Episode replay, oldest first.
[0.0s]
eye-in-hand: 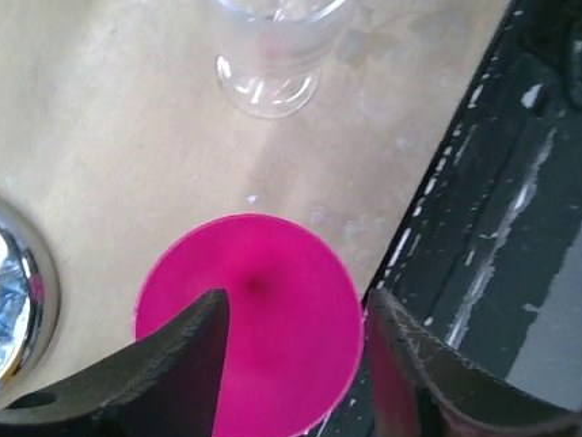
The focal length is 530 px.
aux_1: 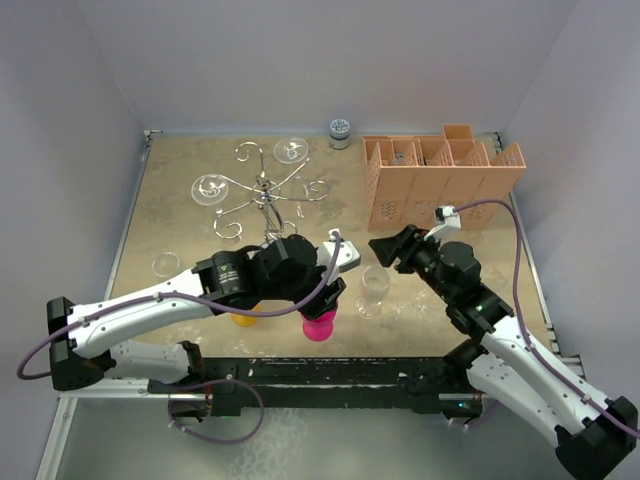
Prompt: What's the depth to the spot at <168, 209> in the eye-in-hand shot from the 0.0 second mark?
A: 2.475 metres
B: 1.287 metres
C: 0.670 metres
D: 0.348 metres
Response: D

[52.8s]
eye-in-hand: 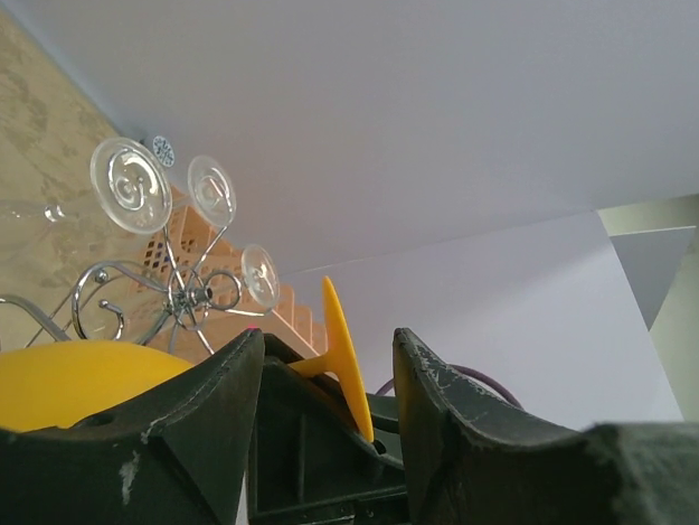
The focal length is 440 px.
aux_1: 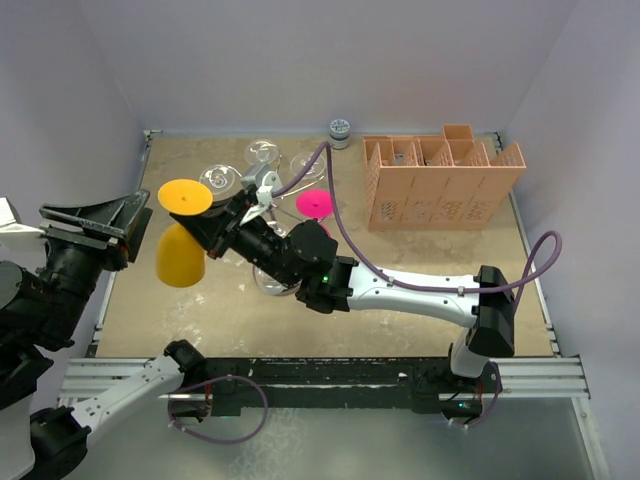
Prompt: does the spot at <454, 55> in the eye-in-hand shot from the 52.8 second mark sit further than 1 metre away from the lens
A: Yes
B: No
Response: B

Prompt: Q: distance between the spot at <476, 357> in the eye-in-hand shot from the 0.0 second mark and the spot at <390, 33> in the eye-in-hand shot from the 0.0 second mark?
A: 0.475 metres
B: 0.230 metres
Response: B

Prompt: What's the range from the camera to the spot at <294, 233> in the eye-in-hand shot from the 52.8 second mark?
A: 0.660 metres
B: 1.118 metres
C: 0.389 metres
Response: B

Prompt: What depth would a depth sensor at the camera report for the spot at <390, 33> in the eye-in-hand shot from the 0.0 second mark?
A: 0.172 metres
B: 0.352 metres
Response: B

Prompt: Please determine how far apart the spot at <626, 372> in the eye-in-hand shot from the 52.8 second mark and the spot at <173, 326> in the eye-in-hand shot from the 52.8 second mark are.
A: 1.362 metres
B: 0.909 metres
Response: B

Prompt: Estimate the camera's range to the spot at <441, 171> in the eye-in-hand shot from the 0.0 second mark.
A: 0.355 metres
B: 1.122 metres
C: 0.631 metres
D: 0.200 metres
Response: A

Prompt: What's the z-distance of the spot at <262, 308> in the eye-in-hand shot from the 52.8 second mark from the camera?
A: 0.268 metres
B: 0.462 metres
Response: B

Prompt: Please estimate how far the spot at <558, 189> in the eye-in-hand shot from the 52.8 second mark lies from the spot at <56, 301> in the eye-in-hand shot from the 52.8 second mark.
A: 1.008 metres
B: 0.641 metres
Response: A

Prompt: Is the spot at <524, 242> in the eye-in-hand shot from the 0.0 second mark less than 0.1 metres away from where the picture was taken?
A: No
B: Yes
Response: A

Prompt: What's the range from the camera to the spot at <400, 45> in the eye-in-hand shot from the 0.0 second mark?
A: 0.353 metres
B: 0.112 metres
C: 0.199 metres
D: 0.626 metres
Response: A

